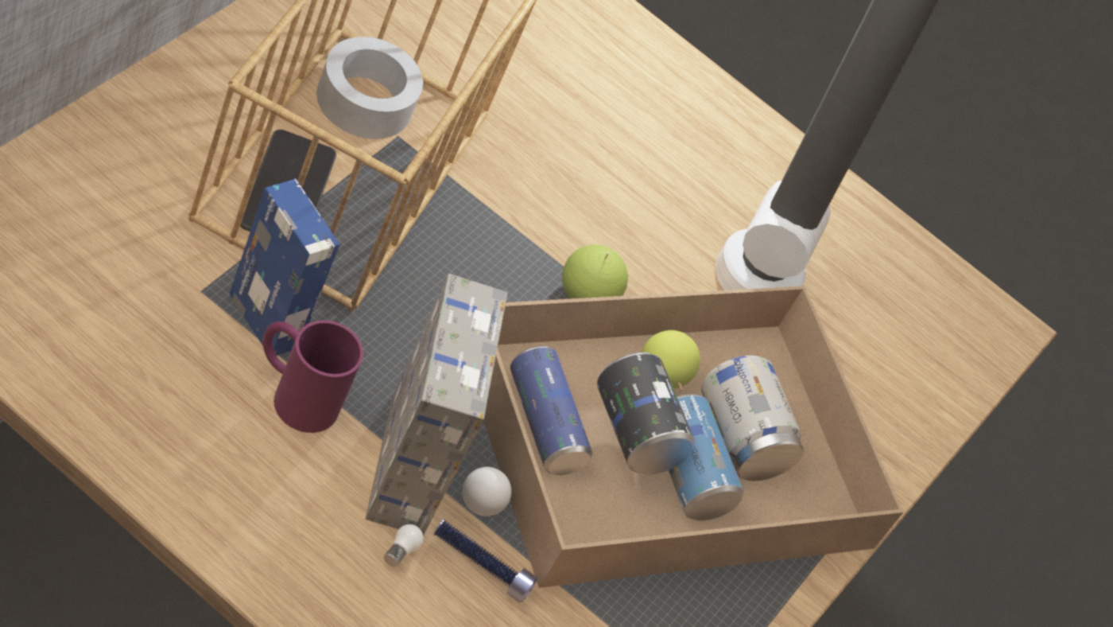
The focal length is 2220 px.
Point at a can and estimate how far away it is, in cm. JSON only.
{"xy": [645, 413], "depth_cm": 227.8}
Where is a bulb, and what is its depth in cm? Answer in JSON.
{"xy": [404, 544], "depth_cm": 218.5}
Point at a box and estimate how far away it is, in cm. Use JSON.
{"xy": [437, 404], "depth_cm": 206.1}
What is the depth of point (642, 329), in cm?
246.7
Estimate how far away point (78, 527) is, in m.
2.835
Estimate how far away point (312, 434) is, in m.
2.257
